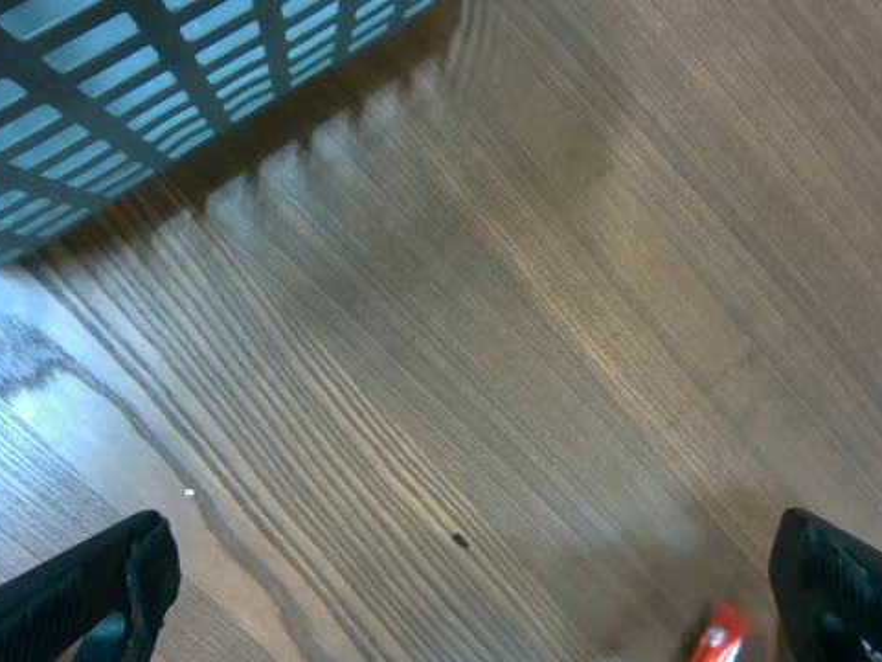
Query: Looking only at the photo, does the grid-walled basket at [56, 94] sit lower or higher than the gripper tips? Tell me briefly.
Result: In the photo, the grid-walled basket at [56, 94] appears higher than the gripper tips.
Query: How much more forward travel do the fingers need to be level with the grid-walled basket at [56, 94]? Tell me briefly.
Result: About 12.2 cm, forward only.
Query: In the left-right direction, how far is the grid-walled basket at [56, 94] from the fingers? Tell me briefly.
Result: 12.7 cm left, more or less.
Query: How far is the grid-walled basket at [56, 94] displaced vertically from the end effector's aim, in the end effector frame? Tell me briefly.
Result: 5.8 cm up in the wrist view.
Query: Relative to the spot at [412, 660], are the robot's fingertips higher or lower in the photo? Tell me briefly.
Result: In the photo, the robot's fingertips appear higher than the spot at [412, 660].
